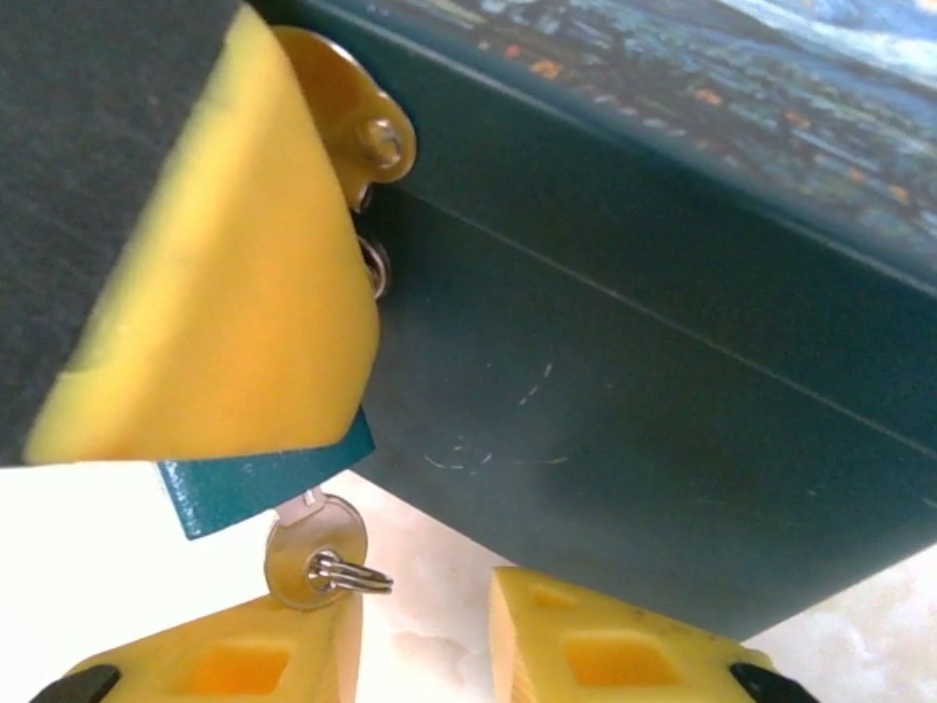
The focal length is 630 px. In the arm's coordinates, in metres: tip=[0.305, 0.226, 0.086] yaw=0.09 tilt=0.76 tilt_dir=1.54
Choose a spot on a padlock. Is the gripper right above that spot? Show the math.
Padlock: at (238, 488)
Where the gripper would land: (392, 579)
Offset right in the image ≈ -0.024 m
Offset up in the image ≈ 0.013 m
Image right, in the arm's axes = (cos(yaw), sin(yaw)) = (cos(0.09), sin(0.09)) = (0.996, 0.090)
Image up, in the arm's axes = (-sin(yaw), cos(yaw)) = (-0.090, 0.996)
Move = offset right * image right + offset up * image up = -0.024 * (0.996, 0.090) + 0.013 * (-0.090, 0.996) = (-0.025, 0.011) m
Target = tip + move = (0.305, 0.226) + (-0.025, 0.011) = (0.280, 0.237) m
Distance to move = sqrt((-0.025)^2 + 0.011^2) = 0.027 m
Lined up (within 0.02 m)? 0.027 >= 0.02, so no
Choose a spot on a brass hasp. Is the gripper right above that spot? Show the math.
Brass hasp: at (355, 110)
Where the gripper would land: (392, 579)
Offset right in the image ≈ -0.013 m
Offset up in the image ≈ 0.046 m
Image right, in the arm's axes = (cos(yaw), sin(yaw)) = (cos(0.09), sin(0.09)) = (0.996, 0.090)
Image up, in the arm's axes = (-sin(yaw), cos(yaw)) = (-0.090, 0.996)
Move = offset right * image right + offset up * image up = -0.013 * (0.996, 0.090) + 0.046 * (-0.090, 0.996) = (-0.017, 0.045) m
Target = tip + move = (0.305, 0.226) + (-0.017, 0.045) = (0.288, 0.271) m
Distance to move = sqrt((-0.017)^2 + 0.045^2) = 0.048 m
Lined up (within 0.02 m)? 0.048 >= 0.02, so no
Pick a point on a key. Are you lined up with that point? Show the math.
Key: at (312, 550)
Where the gripper would land: (392, 579)
Offset right in the image ≈ -0.016 m
Offset up in the image ≈ 0.007 m
Image right, in the arm's axes = (cos(yaw), sin(yaw)) = (cos(0.09), sin(0.09)) = (0.996, 0.090)
Image up, in the arm's axes = (-sin(yaw), cos(yaw)) = (-0.090, 0.996)
Move = offset right * image right + offset up * image up = -0.016 * (0.996, 0.090) + 0.007 * (-0.090, 0.996) = (-0.017, 0.006) m
Target = tip + move = (0.305, 0.226) + (-0.017, 0.006) = (0.288, 0.232) m
Distance to move = sqrt((-0.017)^2 + 0.006^2) = 0.018 m
Lined up (within 0.02 m)? 0.018 < 0.02, so yes
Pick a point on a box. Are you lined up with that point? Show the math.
Box: at (664, 370)
Where the gripper would land: (392, 579)
Offset right in the image ≈ 0.022 m
Offset up in the image ≈ 0.026 m
Image right, in the arm's axes = (cos(yaw), sin(yaw)) = (cos(0.09), sin(0.09)) = (0.996, 0.090)
Image up, in the arm's axes = (-sin(yaw), cos(yaw)) = (-0.090, 0.996)
Move = offset right * image right + offset up * image up = 0.022 * (0.996, 0.090) + 0.026 * (-0.090, 0.996) = (0.020, 0.028) m
Target = tip + move = (0.305, 0.226) + (0.020, 0.028) = (0.325, 0.254) m
Distance to move = sqrt(0.020^2 + 0.028^2) = 0.034 m
Lined up (within 0.02 m)? 0.034 >= 0.02, so no
